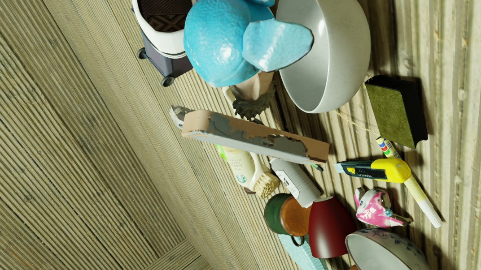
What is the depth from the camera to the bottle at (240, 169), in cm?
92.0
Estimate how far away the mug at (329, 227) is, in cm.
71.1
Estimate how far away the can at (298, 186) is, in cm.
74.8
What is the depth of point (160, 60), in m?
0.748
